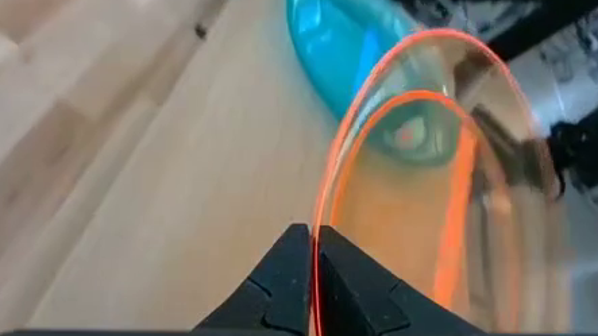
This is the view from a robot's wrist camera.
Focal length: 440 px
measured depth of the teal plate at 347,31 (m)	0.284
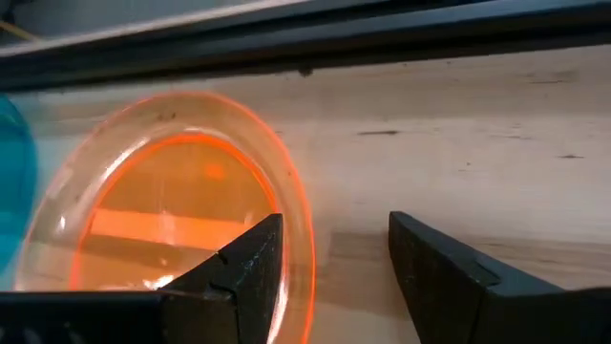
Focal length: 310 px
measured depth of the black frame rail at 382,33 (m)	0.114
